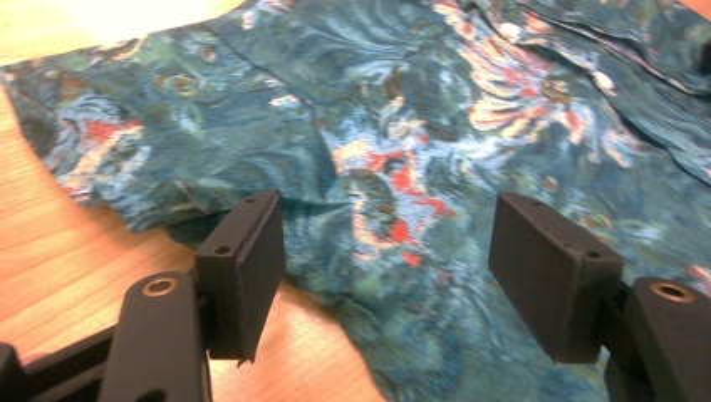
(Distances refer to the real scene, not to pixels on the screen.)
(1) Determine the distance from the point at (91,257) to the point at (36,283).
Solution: 1.6 cm
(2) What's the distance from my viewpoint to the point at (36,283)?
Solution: 11.3 cm
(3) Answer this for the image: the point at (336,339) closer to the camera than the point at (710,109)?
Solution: Yes
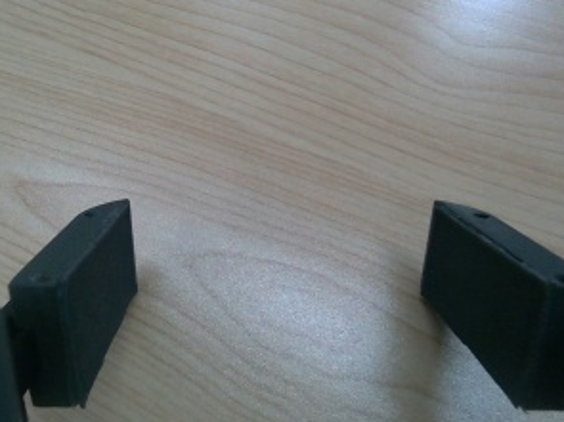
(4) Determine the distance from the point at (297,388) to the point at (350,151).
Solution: 7.0 cm
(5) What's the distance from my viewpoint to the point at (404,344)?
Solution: 10.2 cm
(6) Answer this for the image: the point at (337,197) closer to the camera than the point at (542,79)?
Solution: Yes
